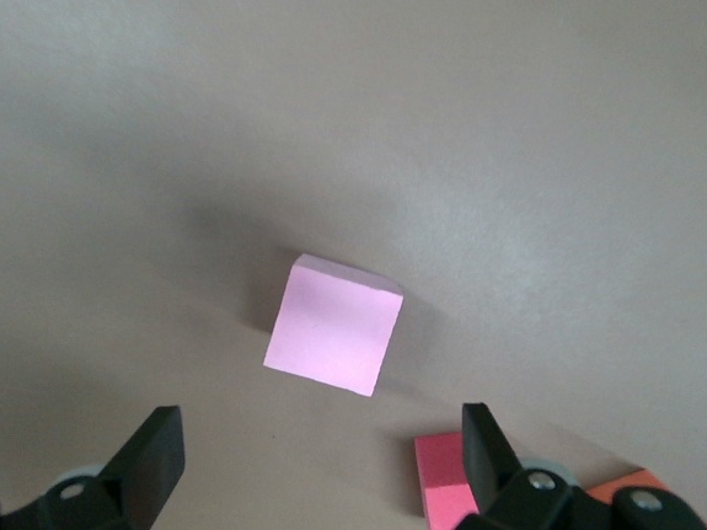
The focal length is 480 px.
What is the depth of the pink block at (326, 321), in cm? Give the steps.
Physical span: about 6.1 cm
Endpoints: (281, 308), (388, 340)
Span in the image = sqrt((388 - 281)^2 + (340 - 308)^2) = 112 px
Depth = focal length * physical span / span in the image = 480 * 6.1 / 112 = 26.1 cm
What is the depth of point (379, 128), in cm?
30.8
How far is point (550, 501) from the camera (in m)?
0.097
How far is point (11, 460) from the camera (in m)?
0.327
